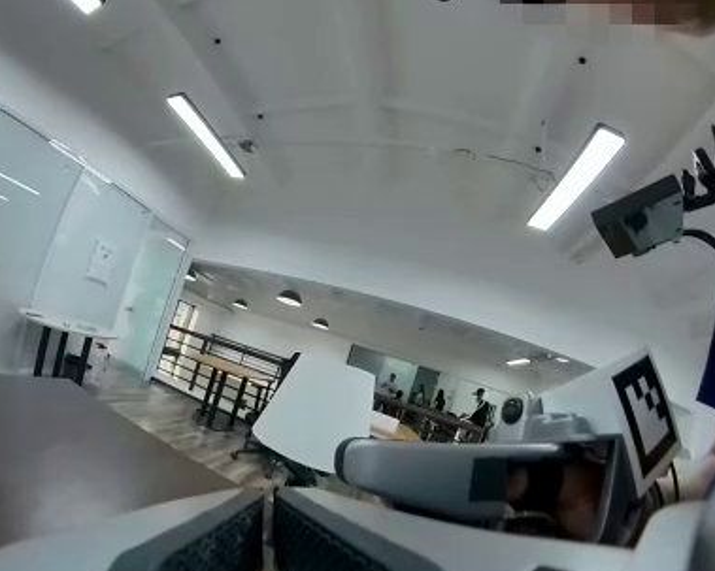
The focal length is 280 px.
measured depth of the spot at pixel (70, 270): 199 centimetres.
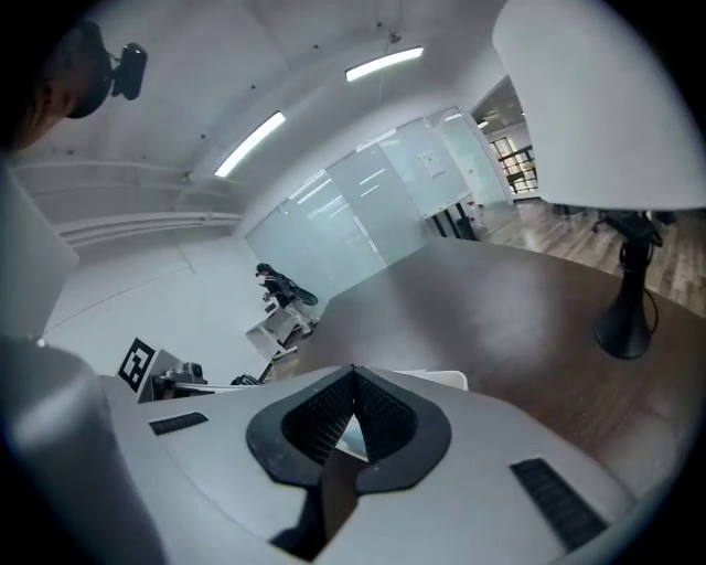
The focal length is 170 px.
measured depth of the spot at pixel (333, 195): 274 centimetres.
